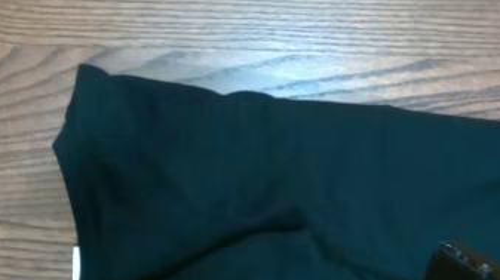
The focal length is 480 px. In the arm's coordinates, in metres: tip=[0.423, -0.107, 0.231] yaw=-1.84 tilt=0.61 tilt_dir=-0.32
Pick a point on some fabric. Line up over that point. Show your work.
Fabric: pixel (267, 208)
Going straight down, the gripper lands at: (187, 192)
Gap right in the image ~ 0.054 m
Gap up in the image ~ -0.011 m
Image right, in the arm's axes = (cos(yaw), sin(yaw)) = (cos(-1.84), sin(-1.84)) = (-0.266, -0.964)
Image up, in the arm's axes = (-sin(yaw), cos(yaw)) = (0.964, -0.266)
Move = gap right * image right + gap up * image up = 0.054 * (-0.266, -0.964) + (-0.011) * (0.964, -0.266) = (-0.025, -0.049) m
Goal = tip + move = (0.423, -0.107) + (-0.025, -0.049) = (0.398, -0.156) m
Length of the move = sqrt((-0.025)**2 + (-0.049)**2) = 0.055 m
Already lined up (within 0.02 m)? 0.055 >= 0.02, so no
